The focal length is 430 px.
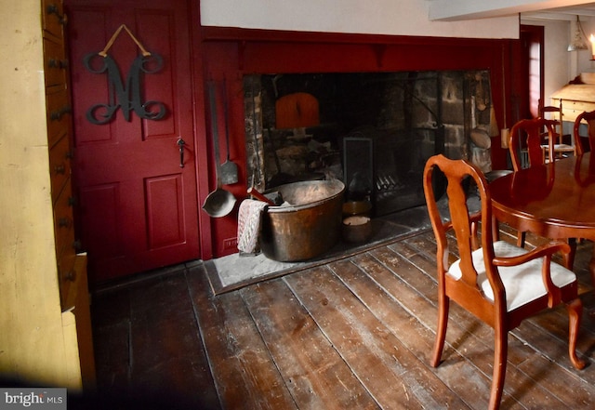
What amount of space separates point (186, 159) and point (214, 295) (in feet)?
3.01

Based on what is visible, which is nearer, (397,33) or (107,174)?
(107,174)

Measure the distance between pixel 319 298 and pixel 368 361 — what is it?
63 centimetres

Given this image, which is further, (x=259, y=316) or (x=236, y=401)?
(x=259, y=316)

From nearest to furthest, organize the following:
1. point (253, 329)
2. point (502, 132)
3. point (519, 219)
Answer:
point (519, 219)
point (253, 329)
point (502, 132)

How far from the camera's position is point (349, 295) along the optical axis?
2.54 meters

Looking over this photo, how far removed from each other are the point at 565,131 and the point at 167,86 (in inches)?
206

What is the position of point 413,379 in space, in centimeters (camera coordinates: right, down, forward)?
(49, 73, 181)

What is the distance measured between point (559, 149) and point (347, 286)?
3.05 m

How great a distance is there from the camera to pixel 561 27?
5.40 metres

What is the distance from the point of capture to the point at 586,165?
8.38ft

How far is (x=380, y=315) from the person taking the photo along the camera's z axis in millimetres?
2309

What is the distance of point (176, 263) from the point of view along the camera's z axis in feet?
9.91

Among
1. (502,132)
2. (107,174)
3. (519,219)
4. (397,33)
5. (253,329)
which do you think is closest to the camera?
(519,219)

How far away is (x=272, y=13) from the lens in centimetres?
291

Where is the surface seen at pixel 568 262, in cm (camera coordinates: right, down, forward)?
(140, 30, 223)

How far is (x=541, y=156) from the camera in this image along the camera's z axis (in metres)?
2.77

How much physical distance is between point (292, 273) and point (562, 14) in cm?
468

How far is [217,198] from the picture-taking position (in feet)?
9.88

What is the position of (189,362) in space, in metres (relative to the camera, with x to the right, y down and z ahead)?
(-0.50, 0.73, 2.00)

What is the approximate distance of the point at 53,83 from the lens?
131 centimetres

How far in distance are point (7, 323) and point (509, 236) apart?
10.6 feet

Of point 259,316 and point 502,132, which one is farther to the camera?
point 502,132
